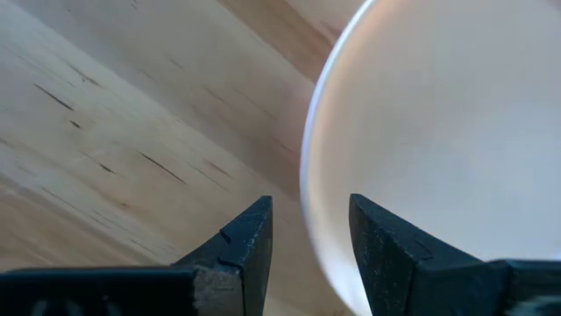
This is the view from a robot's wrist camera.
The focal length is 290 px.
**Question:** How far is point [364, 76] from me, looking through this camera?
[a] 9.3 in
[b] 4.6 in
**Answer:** b

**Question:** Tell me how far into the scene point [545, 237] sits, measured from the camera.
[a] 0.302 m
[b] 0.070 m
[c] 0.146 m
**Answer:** c

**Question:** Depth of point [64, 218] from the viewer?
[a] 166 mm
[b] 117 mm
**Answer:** b

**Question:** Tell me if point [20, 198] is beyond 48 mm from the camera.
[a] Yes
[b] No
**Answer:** a

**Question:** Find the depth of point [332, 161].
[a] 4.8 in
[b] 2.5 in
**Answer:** a

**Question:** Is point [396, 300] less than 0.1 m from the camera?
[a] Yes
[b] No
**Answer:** a

